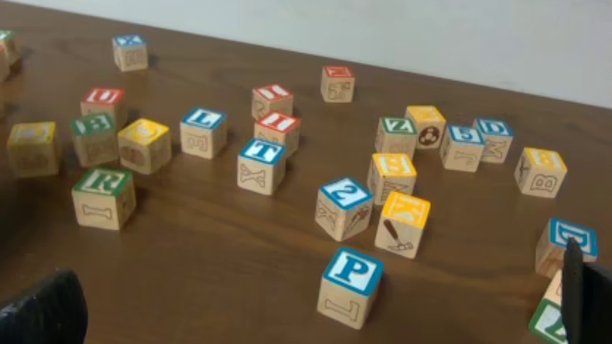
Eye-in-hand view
Q1. What's the depth of the cube at [356, 268] in this frame, in inches? Just the number.
A1. 11.0

Q2. Compared to 2 in, is the cube at [356, 268] wider? Return a boolean.
A2. False

